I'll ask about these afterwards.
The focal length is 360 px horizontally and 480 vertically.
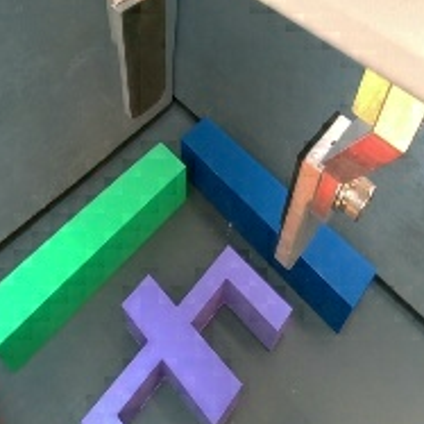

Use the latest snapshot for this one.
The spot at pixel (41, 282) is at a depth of 273 millimeters.
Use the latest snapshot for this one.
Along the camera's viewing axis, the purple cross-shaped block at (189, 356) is 257 millimeters out.
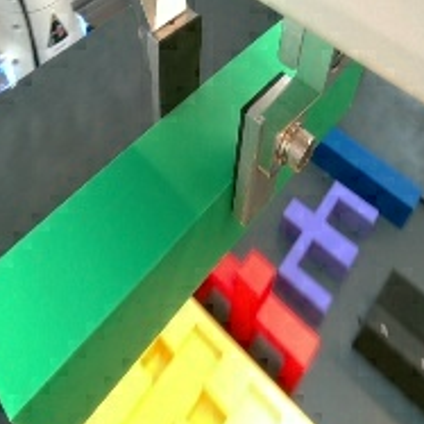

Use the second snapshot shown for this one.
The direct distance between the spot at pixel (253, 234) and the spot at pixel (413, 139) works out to 275 millimeters.
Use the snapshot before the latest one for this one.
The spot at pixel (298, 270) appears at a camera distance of 309 millimeters.
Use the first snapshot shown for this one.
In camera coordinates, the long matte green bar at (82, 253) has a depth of 288 millimeters.
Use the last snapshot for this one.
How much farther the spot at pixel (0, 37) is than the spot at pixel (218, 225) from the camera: 387 millimeters.
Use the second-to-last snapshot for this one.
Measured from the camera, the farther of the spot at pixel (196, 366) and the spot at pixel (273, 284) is the spot at pixel (273, 284).
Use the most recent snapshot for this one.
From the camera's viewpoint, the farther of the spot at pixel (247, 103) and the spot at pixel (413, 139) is the spot at pixel (413, 139).
